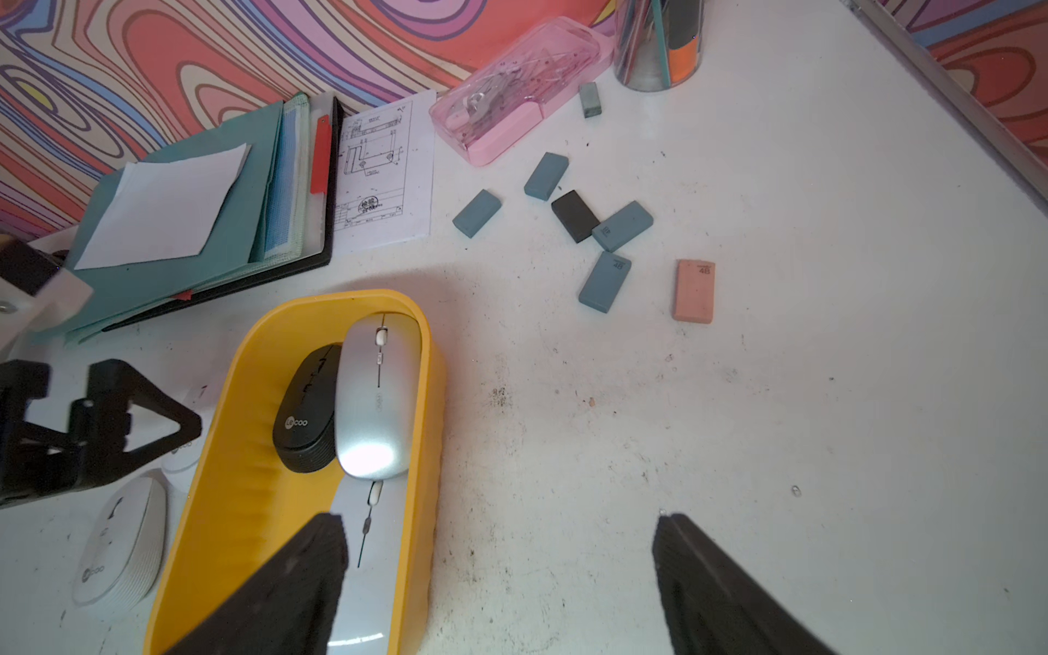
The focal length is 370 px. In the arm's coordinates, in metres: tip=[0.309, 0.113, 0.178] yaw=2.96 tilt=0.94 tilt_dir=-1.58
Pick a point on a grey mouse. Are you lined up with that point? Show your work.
Grey mouse: at (380, 362)
Where the gripper would land if lowered vertically: (567, 526)
Error right in the image ~ -0.120 m
Error up in the image ~ 0.096 m
Image right, in the arm's axes = (cos(yaw), sin(yaw)) = (cos(2.96), sin(2.96)) = (-0.984, 0.181)
Image up, in the arm's axes = (-sin(yaw), cos(yaw)) = (-0.181, -0.984)
Move = error right * image right + error up * image up = -0.120 * (-0.984, 0.181) + 0.096 * (-0.181, -0.984) = (0.101, -0.116) m
New position = tip + move = (0.309, 0.113) + (0.101, -0.116) = (0.410, -0.003) m
Distance to move = sqrt(0.101**2 + (-0.116)**2) = 0.154 m
Lined up (within 0.02 m)? 0.154 >= 0.02, so no
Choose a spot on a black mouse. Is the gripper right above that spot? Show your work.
Black mouse: at (303, 426)
Where the gripper would land if lowered vertically: (567, 526)
Error right in the image ~ -0.199 m
Error up in the image ~ 0.063 m
Image right, in the arm's axes = (cos(yaw), sin(yaw)) = (cos(2.96), sin(2.96)) = (-0.984, 0.181)
Image up, in the arm's axes = (-sin(yaw), cos(yaw)) = (-0.181, -0.984)
Move = error right * image right + error up * image up = -0.199 * (-0.984, 0.181) + 0.063 * (-0.181, -0.984) = (0.184, -0.098) m
New position = tip + move = (0.309, 0.113) + (0.184, -0.098) = (0.493, 0.015) m
Distance to move = sqrt(0.184**2 + (-0.098)**2) = 0.208 m
Lined up (within 0.02 m)? 0.208 >= 0.02, so no
